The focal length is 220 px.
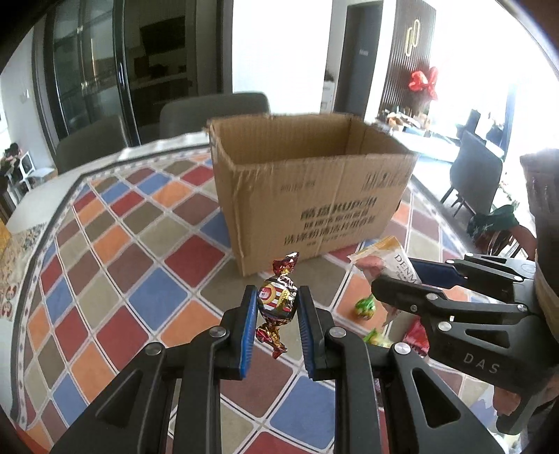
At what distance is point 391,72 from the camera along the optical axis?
1634mm

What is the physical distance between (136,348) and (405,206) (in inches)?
20.18

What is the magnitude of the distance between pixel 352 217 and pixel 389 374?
0.672ft

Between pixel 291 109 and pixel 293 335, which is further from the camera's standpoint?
pixel 291 109

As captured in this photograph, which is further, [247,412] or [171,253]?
[171,253]

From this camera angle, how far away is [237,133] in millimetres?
261

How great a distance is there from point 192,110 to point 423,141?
259.0cm

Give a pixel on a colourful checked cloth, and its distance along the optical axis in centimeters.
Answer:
(122, 265), 26.0 centimeters

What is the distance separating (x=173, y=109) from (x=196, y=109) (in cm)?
8.0

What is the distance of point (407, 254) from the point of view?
302 mm

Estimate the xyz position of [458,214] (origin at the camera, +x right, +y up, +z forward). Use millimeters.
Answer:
(1811, 231, 1558)

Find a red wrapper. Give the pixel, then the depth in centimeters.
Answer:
(418,337), 19.7 centimeters

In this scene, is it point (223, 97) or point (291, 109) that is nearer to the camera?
point (223, 97)

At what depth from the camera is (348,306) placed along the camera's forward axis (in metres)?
0.244

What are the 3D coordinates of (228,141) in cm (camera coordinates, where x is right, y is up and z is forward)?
(-6.6, 12.9, 26.5)

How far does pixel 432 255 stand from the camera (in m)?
0.303

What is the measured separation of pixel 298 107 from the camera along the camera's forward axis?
1.265 meters

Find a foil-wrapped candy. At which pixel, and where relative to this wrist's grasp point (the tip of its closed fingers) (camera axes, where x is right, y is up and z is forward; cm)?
(277, 301), offset (0.0, 0.0, -1.7)

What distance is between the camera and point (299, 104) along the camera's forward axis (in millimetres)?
1250

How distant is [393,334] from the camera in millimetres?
217
